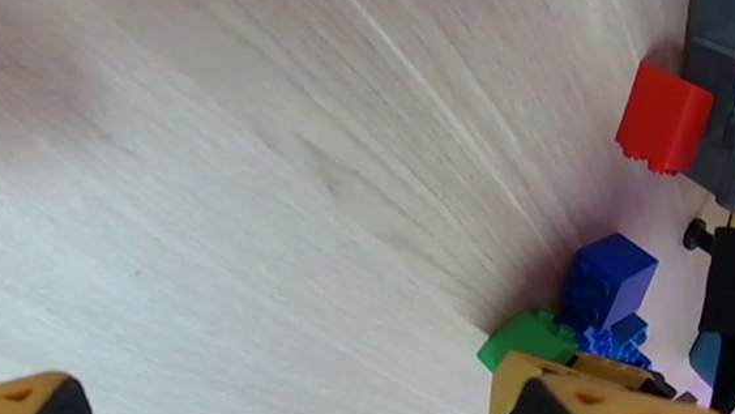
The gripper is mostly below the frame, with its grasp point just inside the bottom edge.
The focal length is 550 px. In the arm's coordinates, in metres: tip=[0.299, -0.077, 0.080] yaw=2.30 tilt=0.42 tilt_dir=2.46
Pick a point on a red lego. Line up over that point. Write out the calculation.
Red lego: at (669, 110)
Going straight down, the gripper lands at: (197, 217)
Error right in the image ~ 0.192 m
Error up in the image ~ 0.016 m
Image right, in the arm's axes = (cos(yaw), sin(yaw)) = (cos(2.30), sin(2.30)) = (-0.666, 0.746)
Image up, in the arm's axes = (-sin(yaw), cos(yaw)) = (-0.746, -0.666)
Move = error right * image right + error up * image up = 0.192 * (-0.666, 0.746) + 0.016 * (-0.746, -0.666) = (-0.140, 0.133) m
Target = tip + move = (0.299, -0.077) + (-0.140, 0.133) = (0.159, 0.056) m
Distance to move = sqrt((-0.140)**2 + 0.133**2) = 0.193 m
Lined up already (within 0.02 m)? 0.193 >= 0.02, so no
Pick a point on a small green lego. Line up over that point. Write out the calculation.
Small green lego: at (534, 333)
Going straight down, the gripper lands at: (197, 217)
Error right in the image ~ 0.145 m
Error up in the image ~ -0.093 m
Image right, in the arm's axes = (cos(yaw), sin(yaw)) = (cos(2.30), sin(2.30)) = (-0.666, 0.746)
Image up, in the arm's axes = (-sin(yaw), cos(yaw)) = (-0.746, -0.666)
Move = error right * image right + error up * image up = 0.145 * (-0.666, 0.746) + (-0.093) * (-0.746, -0.666) = (-0.027, 0.170) m
Target = tip + move = (0.299, -0.077) + (-0.027, 0.170) = (0.272, 0.093) m
Distance to move = sqrt((-0.027)**2 + 0.170**2) = 0.172 m
Lined up already (within 0.02 m)? 0.172 >= 0.02, so no
